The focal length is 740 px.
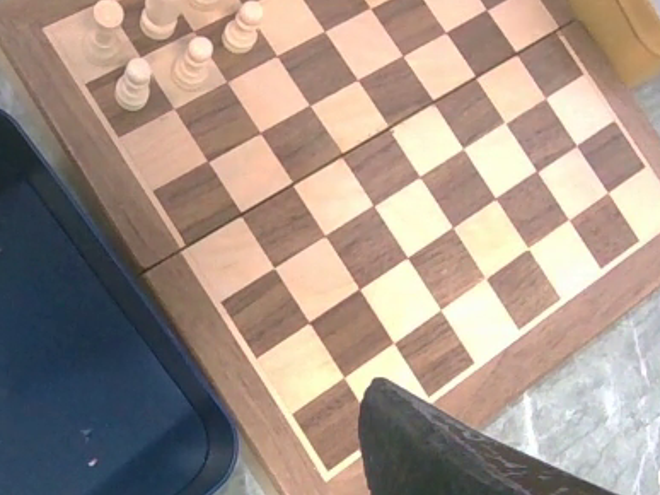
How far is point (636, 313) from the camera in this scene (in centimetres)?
45.1

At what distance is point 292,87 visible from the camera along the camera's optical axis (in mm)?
371

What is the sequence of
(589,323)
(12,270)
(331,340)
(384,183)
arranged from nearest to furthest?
(12,270) → (331,340) → (384,183) → (589,323)

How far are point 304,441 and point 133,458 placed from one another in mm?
77

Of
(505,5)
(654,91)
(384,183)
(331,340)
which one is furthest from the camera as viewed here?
(654,91)

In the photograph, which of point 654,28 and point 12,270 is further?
point 654,28

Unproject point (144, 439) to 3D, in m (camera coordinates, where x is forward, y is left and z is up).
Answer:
(0.320, 0.084, -0.087)

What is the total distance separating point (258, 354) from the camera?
0.329m

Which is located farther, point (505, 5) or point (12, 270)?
point (505, 5)

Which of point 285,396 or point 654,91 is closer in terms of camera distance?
point 285,396

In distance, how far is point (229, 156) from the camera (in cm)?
34.8

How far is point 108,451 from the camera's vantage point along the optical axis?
31.3 cm

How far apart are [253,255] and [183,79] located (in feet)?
0.290

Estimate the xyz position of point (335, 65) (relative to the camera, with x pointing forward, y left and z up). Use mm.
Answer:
(384, 0, 90)

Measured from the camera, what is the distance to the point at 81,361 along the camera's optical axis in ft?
1.042

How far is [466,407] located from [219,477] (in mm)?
135

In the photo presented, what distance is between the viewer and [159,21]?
33.9 centimetres

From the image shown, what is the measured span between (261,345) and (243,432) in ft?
0.130

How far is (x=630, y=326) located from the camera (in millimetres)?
446

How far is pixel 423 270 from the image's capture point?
37.4 centimetres

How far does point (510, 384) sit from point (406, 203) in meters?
0.101

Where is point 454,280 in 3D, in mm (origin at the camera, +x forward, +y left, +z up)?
(379, -58, -17)

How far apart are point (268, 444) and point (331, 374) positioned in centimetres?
4.4
